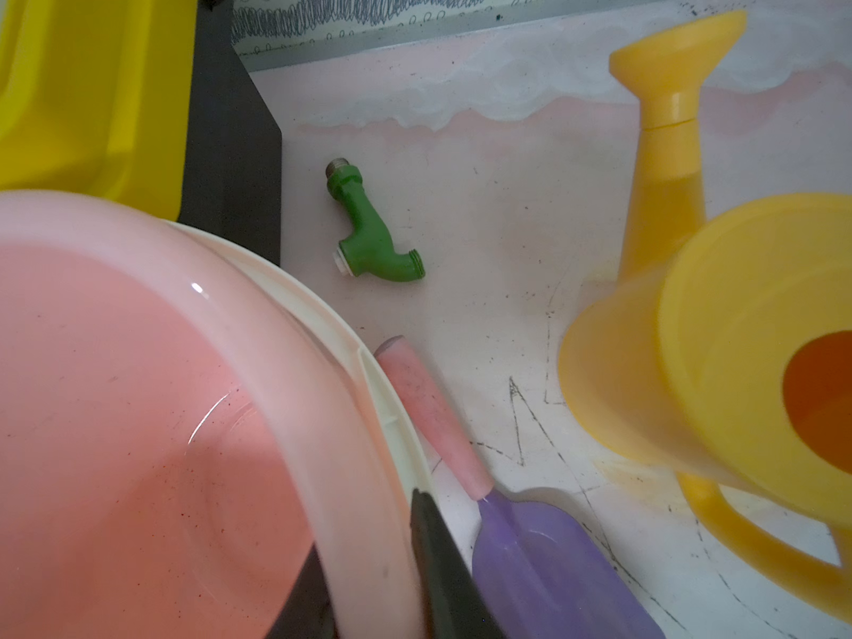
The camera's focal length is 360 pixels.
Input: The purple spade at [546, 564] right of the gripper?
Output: Yes.
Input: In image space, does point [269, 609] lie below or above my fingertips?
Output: In the photo, point [269, 609] is below the fingertips.
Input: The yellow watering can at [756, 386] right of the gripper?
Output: Yes.
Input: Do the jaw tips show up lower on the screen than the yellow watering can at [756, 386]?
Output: Yes.
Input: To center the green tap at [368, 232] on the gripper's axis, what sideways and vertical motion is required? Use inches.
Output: The sideways and vertical offset from the gripper's axis to the green tap at [368, 232] is 0.3 inches to the left and 0.8 inches up.
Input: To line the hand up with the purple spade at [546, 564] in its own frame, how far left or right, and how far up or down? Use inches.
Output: Move the gripper 3.7 inches to the right and 4.8 inches down.
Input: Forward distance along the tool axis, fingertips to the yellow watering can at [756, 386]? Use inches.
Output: The yellow watering can at [756, 386]: 1.1 inches.
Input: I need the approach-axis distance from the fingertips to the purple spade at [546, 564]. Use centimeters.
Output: 6.0 centimeters ahead.
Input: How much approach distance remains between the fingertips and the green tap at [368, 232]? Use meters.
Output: Around 0.188 meters to go.
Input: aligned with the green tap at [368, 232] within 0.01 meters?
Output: No.
